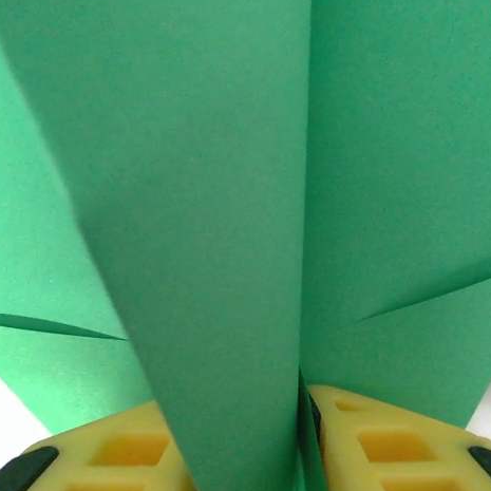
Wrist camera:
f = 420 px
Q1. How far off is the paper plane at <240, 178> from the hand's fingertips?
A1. 60 millimeters

